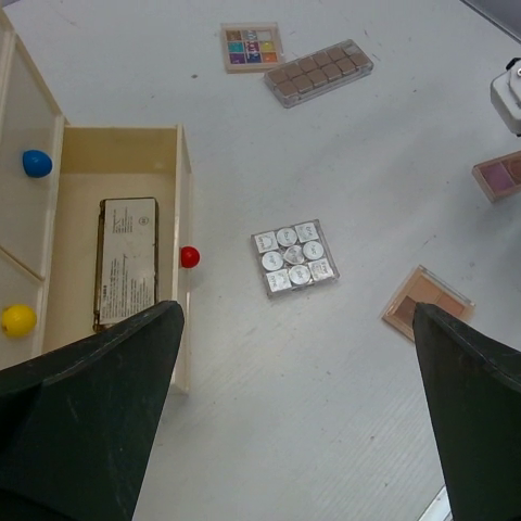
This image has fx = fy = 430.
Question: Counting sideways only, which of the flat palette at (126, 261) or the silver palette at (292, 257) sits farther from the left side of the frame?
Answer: the silver palette

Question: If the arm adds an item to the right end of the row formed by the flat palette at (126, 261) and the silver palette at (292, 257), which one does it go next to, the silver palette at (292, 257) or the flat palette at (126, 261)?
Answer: the silver palette

